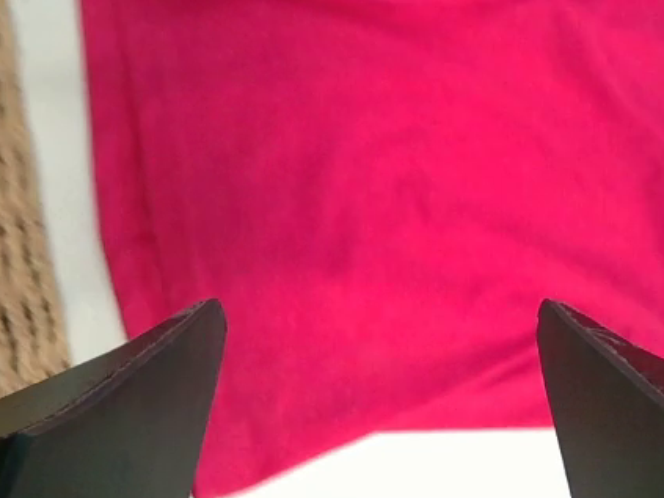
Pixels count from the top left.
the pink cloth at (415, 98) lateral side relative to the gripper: right
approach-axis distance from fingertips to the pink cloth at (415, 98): 0.17 m
